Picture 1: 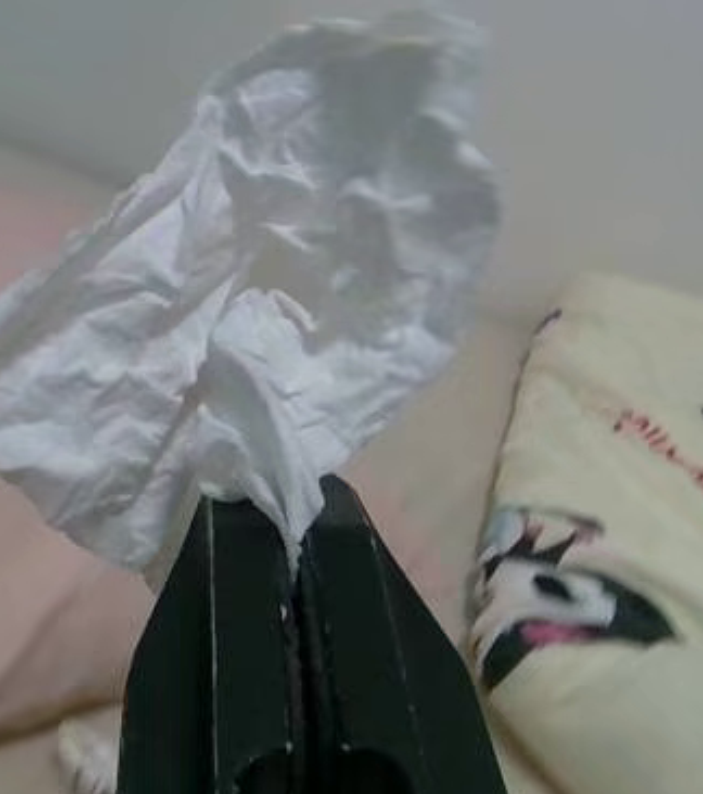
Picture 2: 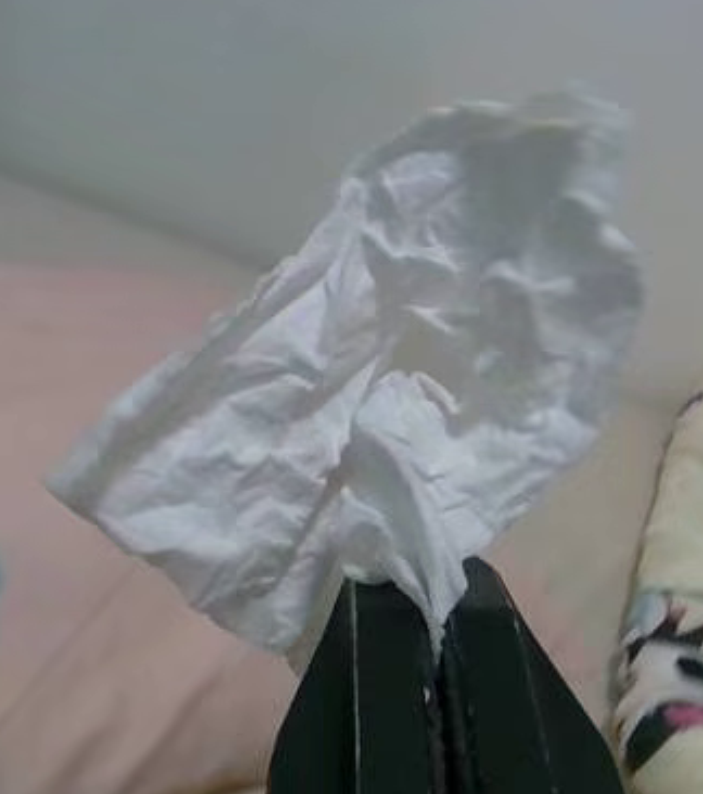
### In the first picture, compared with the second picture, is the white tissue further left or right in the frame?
Left

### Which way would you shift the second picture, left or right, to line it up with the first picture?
Left

